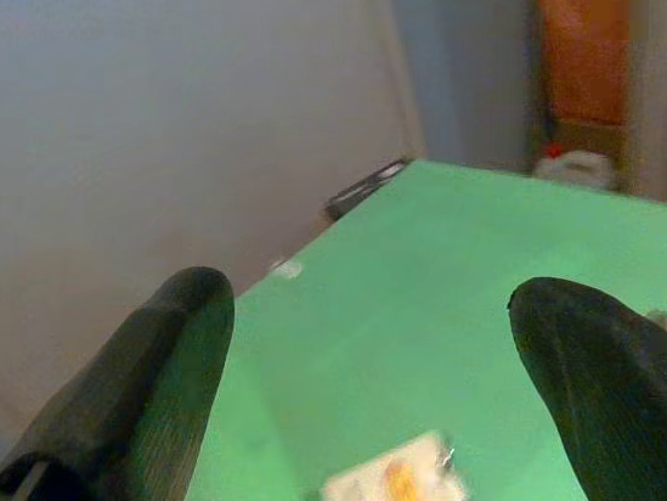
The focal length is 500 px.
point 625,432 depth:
6.6 cm
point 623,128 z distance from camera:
89.6 cm
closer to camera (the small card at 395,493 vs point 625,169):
the small card at 395,493
